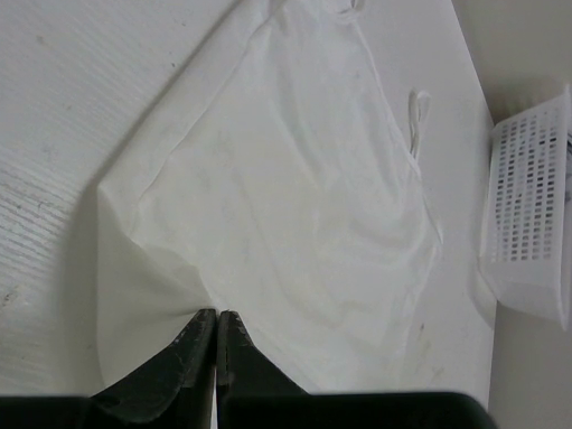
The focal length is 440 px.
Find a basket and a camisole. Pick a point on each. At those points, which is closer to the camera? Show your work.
Basket: pixel (531, 208), depth ≈ 63.9 cm
Camisole: pixel (296, 198), depth ≈ 29.4 cm
Compare the depths: 29.4 < 63.9
Closer to the camera: camisole
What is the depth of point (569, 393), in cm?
72.4
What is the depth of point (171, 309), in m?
0.20
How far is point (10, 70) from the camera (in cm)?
15.7
